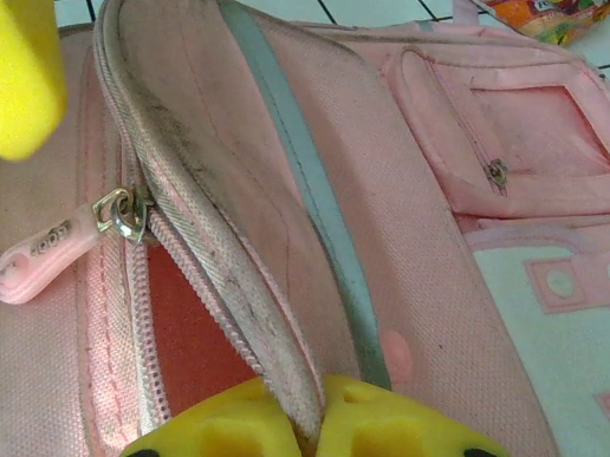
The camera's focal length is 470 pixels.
[request] For this image, determine the depth of point column 304, row 183.
a. 0.16 m
b. 0.26 m
[reply] a.
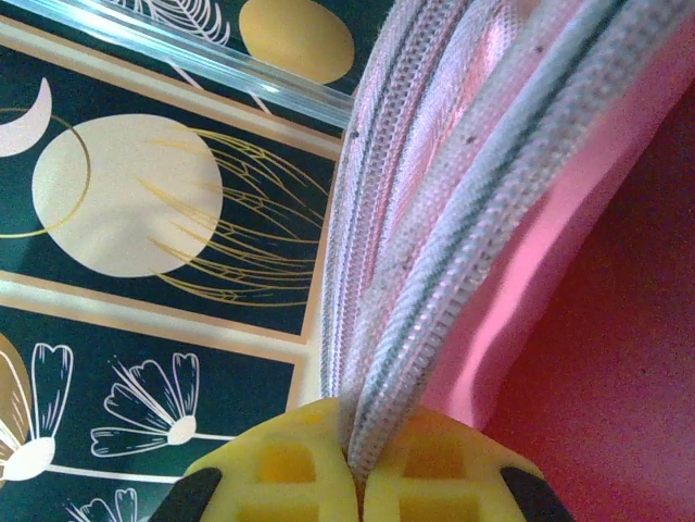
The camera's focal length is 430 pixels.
[request] For this image, determine the depth of point column 156, row 119.
a. 0.44 m
b. 0.65 m
c. 0.30 m
d. 0.96 m
[reply] b.
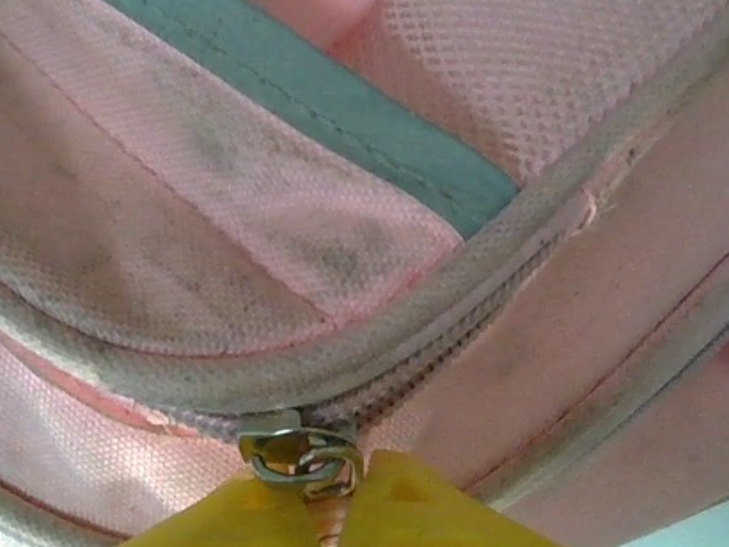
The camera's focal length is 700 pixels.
[request] For this image, determine the depth of point column 48, row 50.
a. 0.16 m
b. 0.06 m
c. 0.27 m
d. 0.10 m
[reply] d.
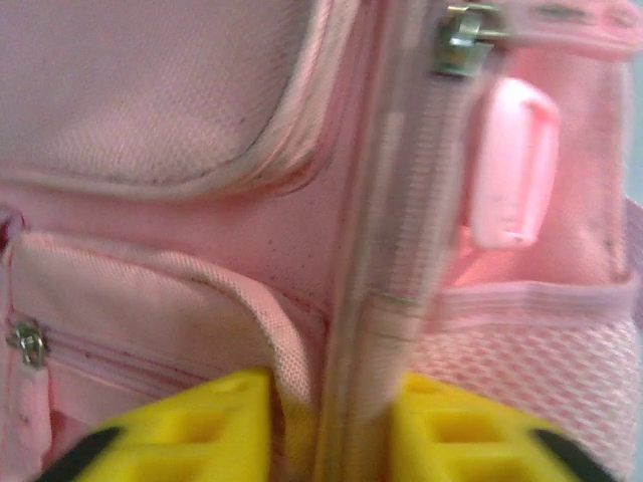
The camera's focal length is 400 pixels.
[request] For this image, determine the depth of point column 509, row 279.
a. 0.08 m
b. 0.13 m
[reply] a.
